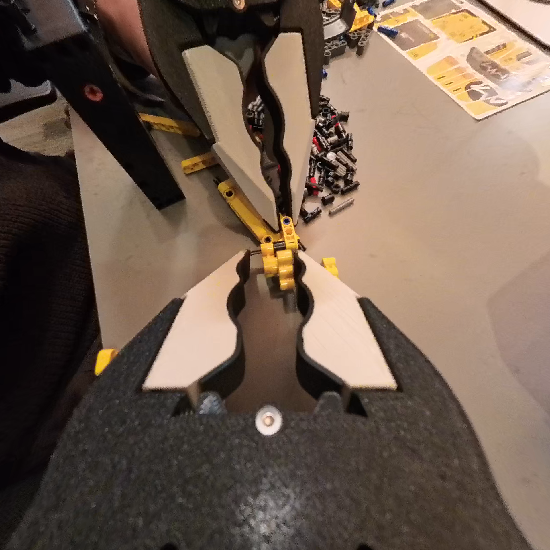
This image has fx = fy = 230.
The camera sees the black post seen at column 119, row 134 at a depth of 13 cm.
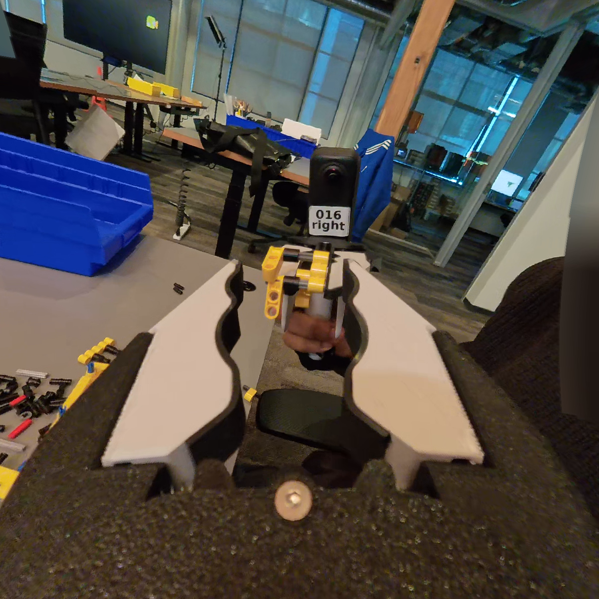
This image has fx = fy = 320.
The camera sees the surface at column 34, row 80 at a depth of 171 cm.
